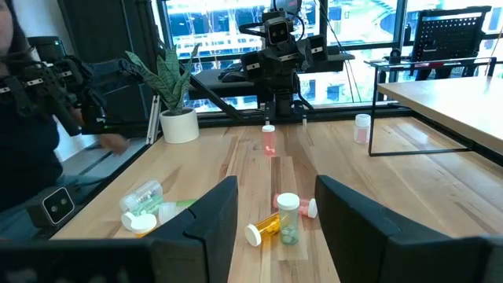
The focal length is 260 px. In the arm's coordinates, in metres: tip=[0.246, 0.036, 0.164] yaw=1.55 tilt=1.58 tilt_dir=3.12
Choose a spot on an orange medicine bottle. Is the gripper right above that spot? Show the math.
Orange medicine bottle: pixel (264, 229)
Going straight down, the gripper lands: below the picture
Offset right in the picture ≈ -0.013 m
Offset up in the picture ≈ 0.172 m
Picture right, in the arm's axes = (cos(yaw), sin(yaw)) = (cos(1.55), sin(1.55)) = (0.021, 1.000)
Picture up, in the arm's axes = (-sin(yaw), cos(yaw)) = (-1.000, 0.021)
Move = offset right * picture right + offset up * picture up = -0.013 * (0.021, 1.000) + 0.172 * (-1.000, 0.021) = (-0.172, -0.009) m
Goal = tip + move = (0.246, 0.036) + (-0.172, -0.009) = (0.074, 0.027) m
Length of the move = sqrt((-0.172)^2 + (-0.009)^2) = 0.172 m
Lined up (within 0.02 m)? 0.172 >= 0.02, so no
